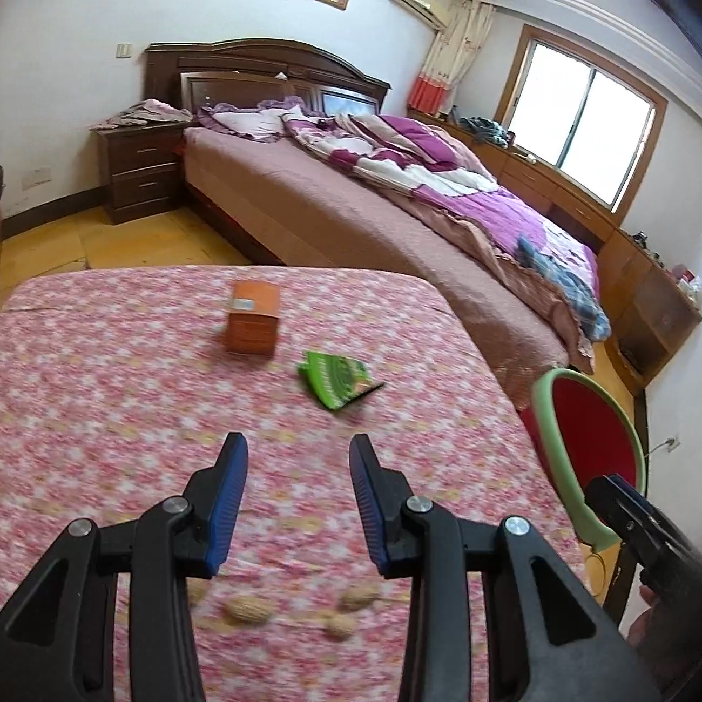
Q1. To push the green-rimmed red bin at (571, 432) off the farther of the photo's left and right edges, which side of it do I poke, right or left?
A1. right

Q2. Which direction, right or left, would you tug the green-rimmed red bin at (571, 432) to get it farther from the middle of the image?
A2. right

